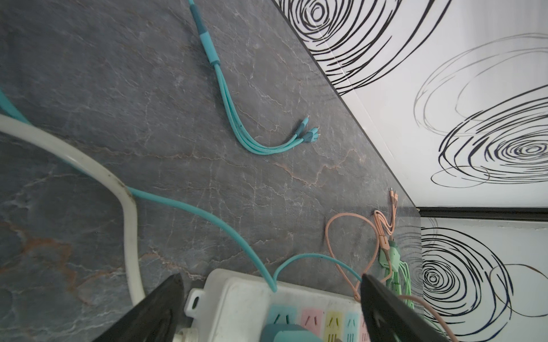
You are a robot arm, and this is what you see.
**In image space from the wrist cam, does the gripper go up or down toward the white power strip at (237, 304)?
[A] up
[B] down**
B

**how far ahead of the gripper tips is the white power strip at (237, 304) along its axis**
1.5 centimetres

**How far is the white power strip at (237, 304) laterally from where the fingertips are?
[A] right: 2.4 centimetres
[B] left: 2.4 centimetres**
B

